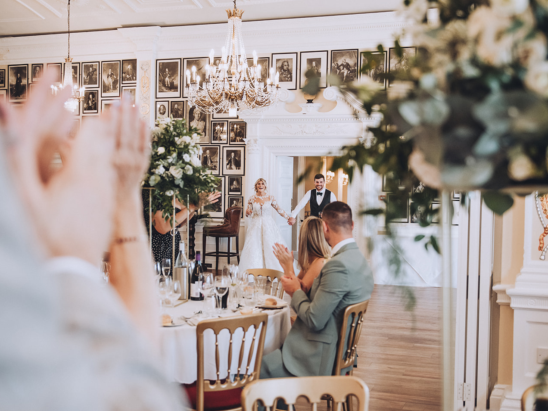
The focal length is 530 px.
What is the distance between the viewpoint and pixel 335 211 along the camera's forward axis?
3.83 meters

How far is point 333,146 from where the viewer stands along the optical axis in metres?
9.53

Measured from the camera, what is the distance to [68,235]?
0.46 m

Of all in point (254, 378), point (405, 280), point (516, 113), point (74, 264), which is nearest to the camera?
point (74, 264)

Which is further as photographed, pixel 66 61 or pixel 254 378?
pixel 66 61

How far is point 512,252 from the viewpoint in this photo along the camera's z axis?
4127mm

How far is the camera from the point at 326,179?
14.6m

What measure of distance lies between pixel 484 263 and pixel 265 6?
22.6ft

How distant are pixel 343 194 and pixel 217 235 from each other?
5.62 meters

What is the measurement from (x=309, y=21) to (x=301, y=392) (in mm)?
8747

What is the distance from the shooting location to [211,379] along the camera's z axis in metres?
3.47

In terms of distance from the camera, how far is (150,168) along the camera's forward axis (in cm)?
408

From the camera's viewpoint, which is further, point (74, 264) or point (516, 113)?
point (516, 113)

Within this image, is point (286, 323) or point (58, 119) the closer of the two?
point (58, 119)

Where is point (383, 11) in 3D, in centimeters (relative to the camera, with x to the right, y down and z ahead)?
(198, -349, 944)

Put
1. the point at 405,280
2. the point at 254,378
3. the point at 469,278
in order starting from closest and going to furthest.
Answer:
the point at 405,280 < the point at 254,378 < the point at 469,278

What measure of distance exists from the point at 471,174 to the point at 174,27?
34.5ft

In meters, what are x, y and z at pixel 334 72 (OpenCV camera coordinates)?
(1.13, -2.50, 9.84)

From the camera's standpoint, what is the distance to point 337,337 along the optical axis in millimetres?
3651

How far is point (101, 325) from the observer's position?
13.9 inches

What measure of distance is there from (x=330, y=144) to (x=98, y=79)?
5.29m

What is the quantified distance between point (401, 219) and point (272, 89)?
5931 millimetres

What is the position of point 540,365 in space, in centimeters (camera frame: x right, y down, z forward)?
(191, 115, 372)
